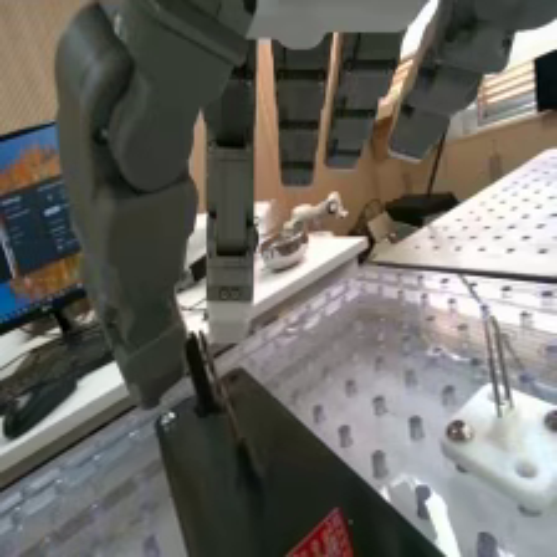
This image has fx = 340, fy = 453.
> Of the two, the spot at <389, 386> and the black plate @ <317, 478>, which is closest to the camera?
The black plate @ <317, 478>
> Roughly how far is the black plate @ <317, 478> from the spot at <433, 341> in the actual scene (cm)? Roughly is fine.
11 cm
> What distance is the spot at <359, 423> from the camera at (cm)? Roughly is fine.
18 cm
> The spot at <319, 185> closer than 200 cm to the lens? (Y/N)
N
> Of the spot at <433, 341> and the spot at <249, 508>, which lies nearer to the camera?
The spot at <249, 508>
> For the spot at <78, 339> and the spot at <354, 359>, whose distance to the camera is larger?
The spot at <78, 339>
